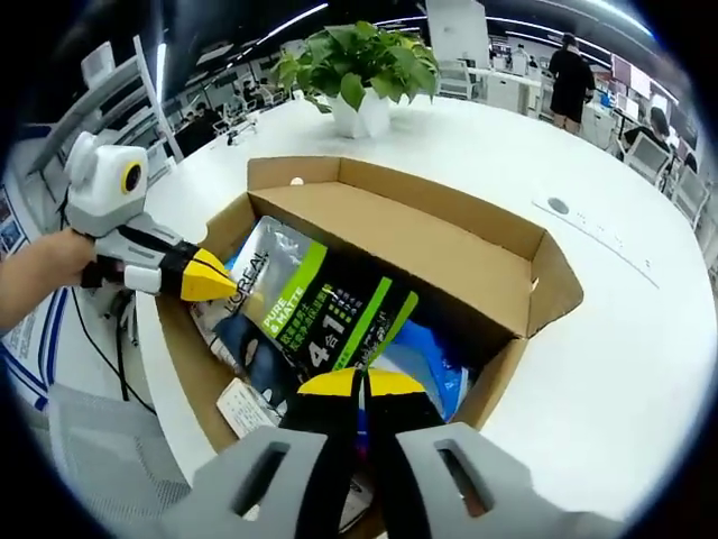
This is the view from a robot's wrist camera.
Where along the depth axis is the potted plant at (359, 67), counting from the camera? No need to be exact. Approximately 348mm.
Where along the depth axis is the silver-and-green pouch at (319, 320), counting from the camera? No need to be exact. Approximately 145mm.
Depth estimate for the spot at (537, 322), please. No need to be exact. Approximately 97mm.
